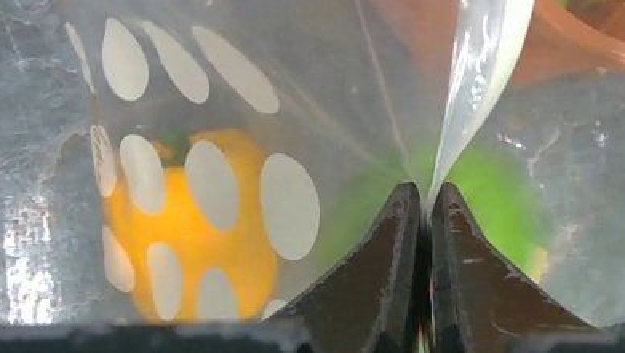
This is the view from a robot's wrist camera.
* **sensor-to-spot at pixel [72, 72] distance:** 14.4 in
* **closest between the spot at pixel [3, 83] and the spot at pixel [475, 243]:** the spot at pixel [475, 243]
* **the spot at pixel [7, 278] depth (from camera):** 13.9 in
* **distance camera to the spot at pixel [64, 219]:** 14.2 in
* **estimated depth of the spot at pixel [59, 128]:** 14.3 in
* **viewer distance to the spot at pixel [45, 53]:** 14.3 in
